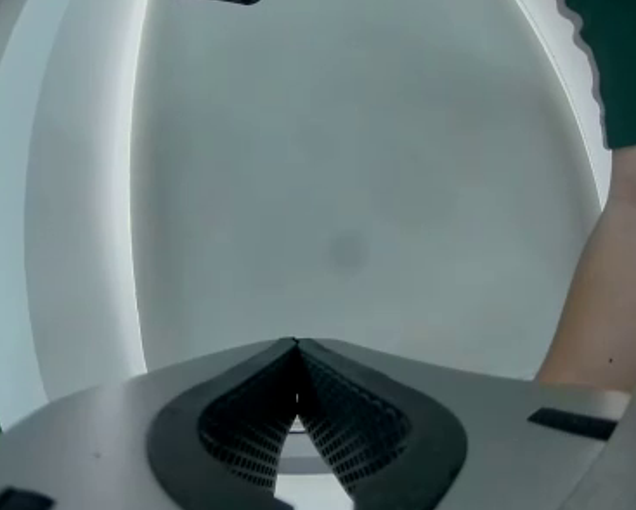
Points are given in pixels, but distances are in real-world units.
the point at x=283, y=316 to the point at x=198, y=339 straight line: 13 centimetres
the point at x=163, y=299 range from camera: 35 centimetres
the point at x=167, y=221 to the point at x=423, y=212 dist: 36 centimetres
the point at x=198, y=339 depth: 35 centimetres
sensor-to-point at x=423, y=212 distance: 33 centimetres
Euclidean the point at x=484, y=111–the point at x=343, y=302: 34 centimetres
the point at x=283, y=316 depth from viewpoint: 35 centimetres
